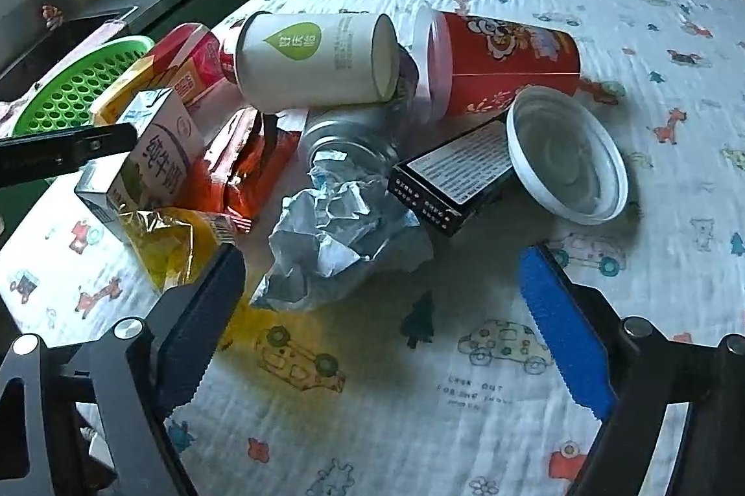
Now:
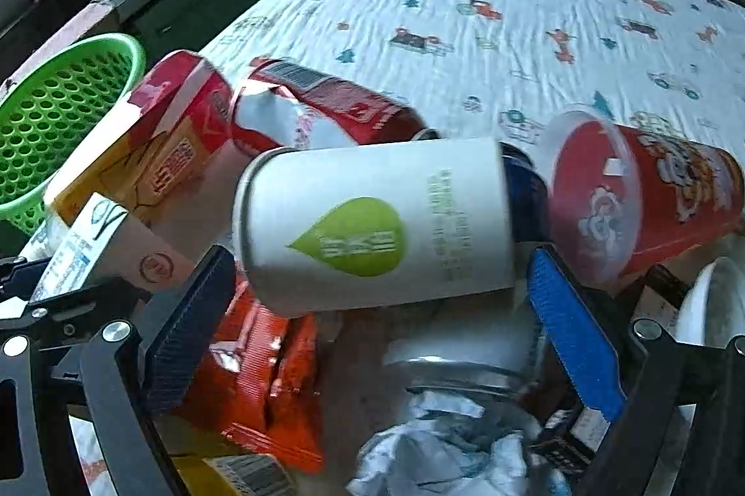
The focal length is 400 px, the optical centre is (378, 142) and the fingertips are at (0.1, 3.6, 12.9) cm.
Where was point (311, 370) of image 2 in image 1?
[256, 166]
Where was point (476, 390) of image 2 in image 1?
[348, 140]
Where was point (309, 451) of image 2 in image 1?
[245, 219]
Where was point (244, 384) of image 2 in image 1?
[215, 180]
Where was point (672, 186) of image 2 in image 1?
[482, 35]
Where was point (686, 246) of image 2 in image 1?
[516, 83]
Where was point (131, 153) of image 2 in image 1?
[154, 77]
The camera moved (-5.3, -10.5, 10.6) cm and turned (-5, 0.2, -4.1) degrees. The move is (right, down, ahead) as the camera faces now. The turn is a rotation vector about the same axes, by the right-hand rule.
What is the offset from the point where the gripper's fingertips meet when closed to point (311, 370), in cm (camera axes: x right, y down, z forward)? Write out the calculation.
In image 1: (256, 166)
Lens distortion: too large to triangulate
Estimated depth: about 14.2 cm
Right of the camera: about -2.7 cm
Down from the camera: about 9.3 cm
From the fingertips = (right, down, depth) - fingertips = (-2.7, 9.3, 14.2) - (0.1, 3.6, 12.9) = (-2.8, 5.7, 1.3) cm
If I closed now, would that point be between the fingertips? no
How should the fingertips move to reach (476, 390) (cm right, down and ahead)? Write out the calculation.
In image 1: (348, 140)
Lens distortion: too large to triangulate
Estimated depth: about 11.4 cm
Right of the camera: about 3.4 cm
Down from the camera: about 8.4 cm
From the fingertips = (right, down, depth) - fingertips = (3.4, 8.4, 11.4) - (0.1, 3.6, 12.9) = (3.3, 4.8, -1.5) cm
If I closed now, would that point be between the fingertips? no
